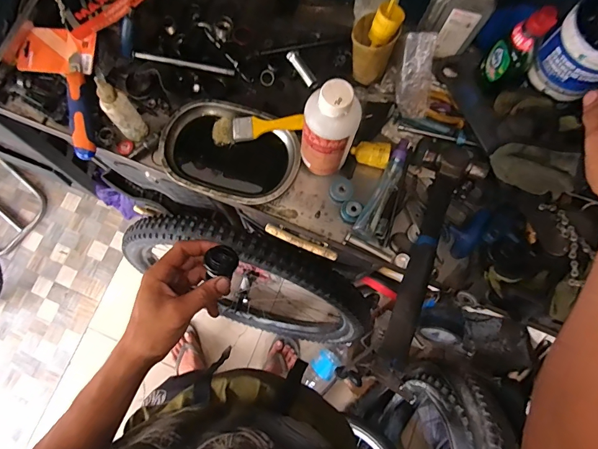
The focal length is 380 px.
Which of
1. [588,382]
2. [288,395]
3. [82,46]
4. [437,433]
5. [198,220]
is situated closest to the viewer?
[588,382]

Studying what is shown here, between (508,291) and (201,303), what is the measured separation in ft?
1.429

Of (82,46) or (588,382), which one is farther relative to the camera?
(82,46)

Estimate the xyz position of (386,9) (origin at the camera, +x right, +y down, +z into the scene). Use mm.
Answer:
(125, -312, 556)

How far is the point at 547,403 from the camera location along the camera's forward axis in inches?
13.87

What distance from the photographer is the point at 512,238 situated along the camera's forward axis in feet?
1.849

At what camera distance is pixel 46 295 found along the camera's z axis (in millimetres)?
1417

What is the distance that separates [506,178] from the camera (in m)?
0.569

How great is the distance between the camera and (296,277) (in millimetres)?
786

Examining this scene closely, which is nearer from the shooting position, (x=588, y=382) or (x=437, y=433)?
(x=588, y=382)

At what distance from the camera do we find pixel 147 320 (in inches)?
15.10

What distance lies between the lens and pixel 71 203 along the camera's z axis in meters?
1.500

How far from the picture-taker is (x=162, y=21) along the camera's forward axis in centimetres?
65.8

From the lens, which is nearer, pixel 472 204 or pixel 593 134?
pixel 593 134

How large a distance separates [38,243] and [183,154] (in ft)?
3.920

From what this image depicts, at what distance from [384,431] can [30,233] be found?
1.496m

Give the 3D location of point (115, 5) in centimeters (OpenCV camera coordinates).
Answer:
(-31.4, -37.4, 63.2)

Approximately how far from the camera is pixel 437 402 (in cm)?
104.7

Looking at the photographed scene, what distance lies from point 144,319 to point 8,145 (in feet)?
4.034

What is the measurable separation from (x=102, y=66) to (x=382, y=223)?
526 millimetres

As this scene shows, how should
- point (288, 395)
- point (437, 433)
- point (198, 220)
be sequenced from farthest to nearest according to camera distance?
1. point (437, 433)
2. point (198, 220)
3. point (288, 395)

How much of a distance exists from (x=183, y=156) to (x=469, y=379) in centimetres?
90.8

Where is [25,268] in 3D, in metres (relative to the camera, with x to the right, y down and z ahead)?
(-1.070, 0.171, 1.441)
